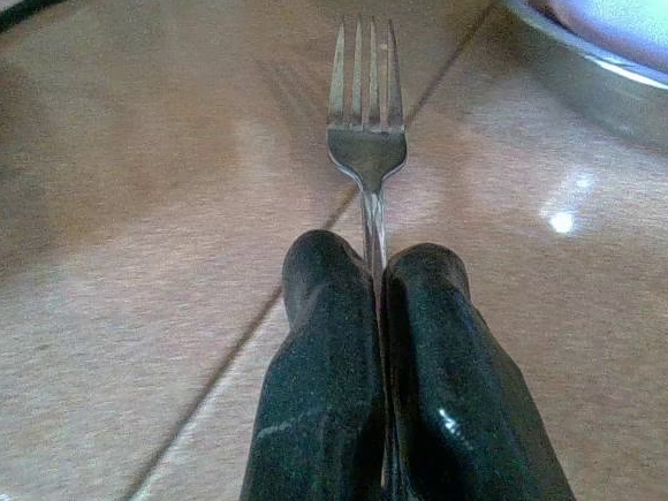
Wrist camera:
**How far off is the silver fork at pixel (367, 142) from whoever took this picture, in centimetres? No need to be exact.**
About 14 cm.

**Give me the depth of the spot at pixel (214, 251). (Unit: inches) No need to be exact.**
About 5 in.

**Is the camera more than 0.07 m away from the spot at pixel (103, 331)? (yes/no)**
Yes.

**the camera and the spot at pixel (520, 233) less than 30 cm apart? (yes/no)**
Yes.

